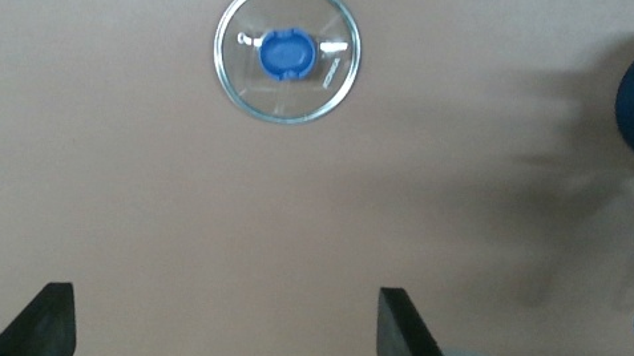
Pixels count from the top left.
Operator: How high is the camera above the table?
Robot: 0.623 metres.
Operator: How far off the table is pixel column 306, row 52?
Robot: 0.056 metres.
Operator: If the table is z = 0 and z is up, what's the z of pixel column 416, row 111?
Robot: 0.000 metres.
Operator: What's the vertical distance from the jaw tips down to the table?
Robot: 0.471 metres.
